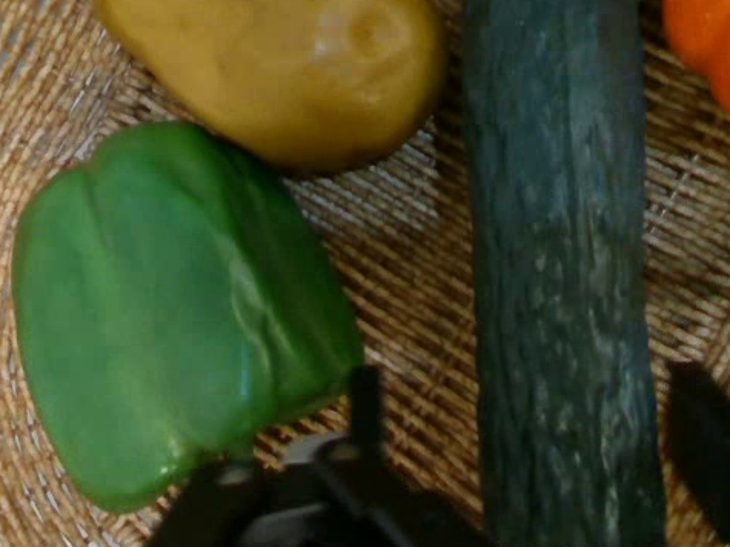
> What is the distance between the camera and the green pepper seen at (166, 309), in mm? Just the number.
198
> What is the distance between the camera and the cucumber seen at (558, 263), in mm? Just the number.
190
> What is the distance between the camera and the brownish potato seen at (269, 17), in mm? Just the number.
207
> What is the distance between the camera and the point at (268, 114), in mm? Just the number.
212
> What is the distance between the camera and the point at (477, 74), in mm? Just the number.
206
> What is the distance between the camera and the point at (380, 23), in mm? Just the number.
207
